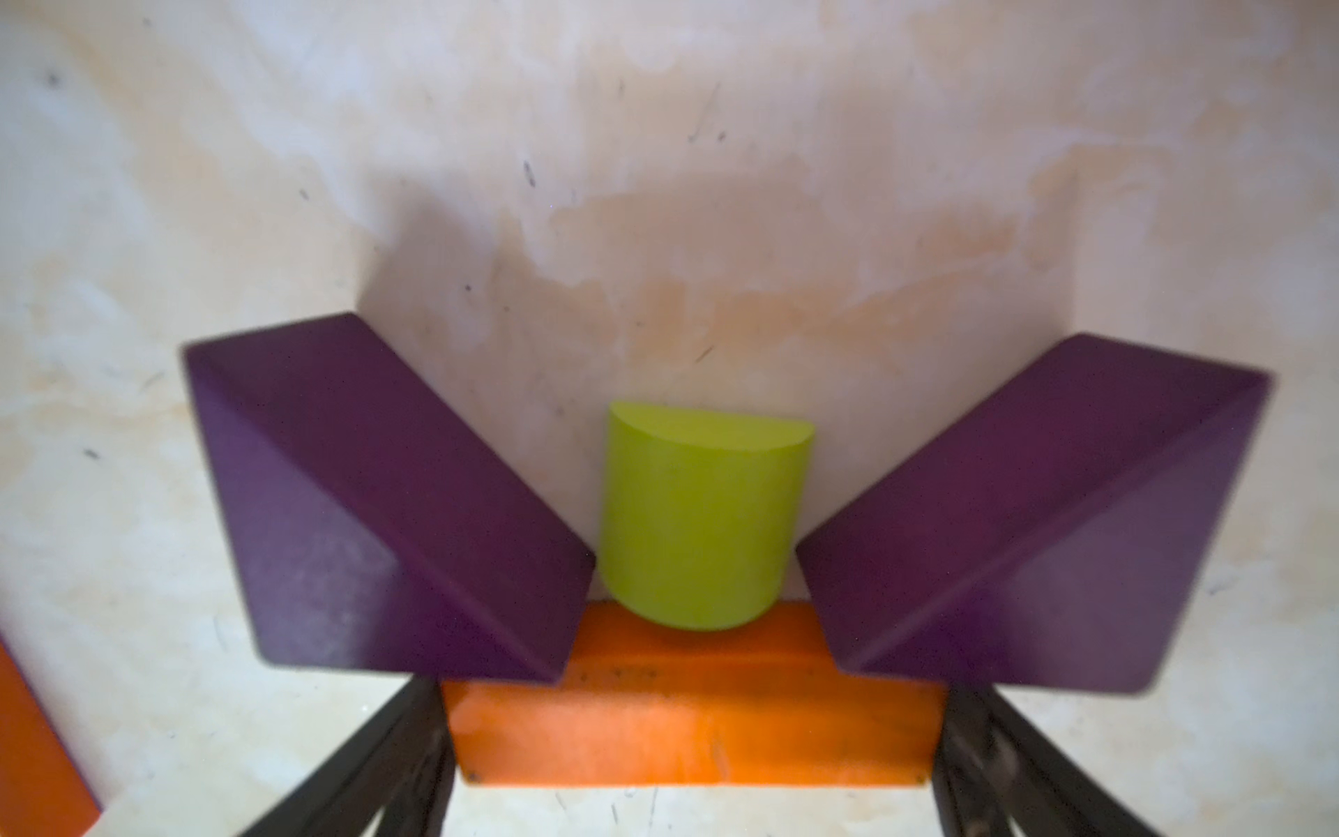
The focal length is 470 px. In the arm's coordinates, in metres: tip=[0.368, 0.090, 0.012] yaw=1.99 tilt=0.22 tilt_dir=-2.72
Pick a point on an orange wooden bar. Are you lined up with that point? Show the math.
Orange wooden bar: at (689, 725)
Where the gripper would land: (673, 682)
Error right in the image ≈ 0.003 m
Error up in the image ≈ 0.004 m
Image right, in the arm's axes = (cos(yaw), sin(yaw)) = (cos(1.99), sin(1.99)) = (-0.407, 0.913)
Image up, in the arm's axes = (-sin(yaw), cos(yaw)) = (-0.913, -0.407)
Move = error right * image right + error up * image up = 0.003 * (-0.407, 0.913) + 0.004 * (-0.913, -0.407) = (-0.005, 0.001) m
New position = tip + move = (0.368, 0.090) + (-0.005, 0.001) = (0.363, 0.091) m
Length of the move = sqrt((-0.005)^2 + 0.001^2) = 0.005 m
Lined up (within 0.02 m)? 0.005 < 0.02, so yes
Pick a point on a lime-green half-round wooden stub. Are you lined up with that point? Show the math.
Lime-green half-round wooden stub: at (694, 513)
Where the gripper would land: (673, 682)
Error right in the image ≈ 0.003 m
Error up in the image ≈ 0.043 m
Image right, in the arm's axes = (cos(yaw), sin(yaw)) = (cos(1.99), sin(1.99)) = (-0.407, 0.913)
Image up, in the arm's axes = (-sin(yaw), cos(yaw)) = (-0.913, -0.407)
Move = error right * image right + error up * image up = 0.003 * (-0.407, 0.913) + 0.043 * (-0.913, -0.407) = (-0.040, -0.015) m
New position = tip + move = (0.368, 0.090) + (-0.040, -0.015) = (0.328, 0.075) m
Length of the move = sqrt((-0.040)^2 + (-0.015)^2) = 0.043 m
Lined up (within 0.02 m)? 0.043 >= 0.02, so no
